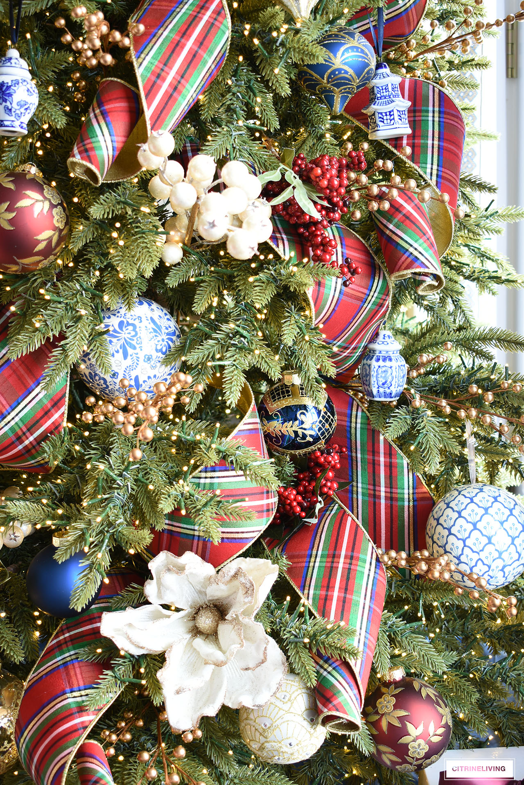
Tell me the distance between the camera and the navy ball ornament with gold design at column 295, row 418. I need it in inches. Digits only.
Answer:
34.7
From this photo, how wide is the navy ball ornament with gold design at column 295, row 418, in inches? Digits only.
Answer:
3.3
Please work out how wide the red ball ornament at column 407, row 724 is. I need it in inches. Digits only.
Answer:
3.5
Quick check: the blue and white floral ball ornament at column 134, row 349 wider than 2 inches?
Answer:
Yes
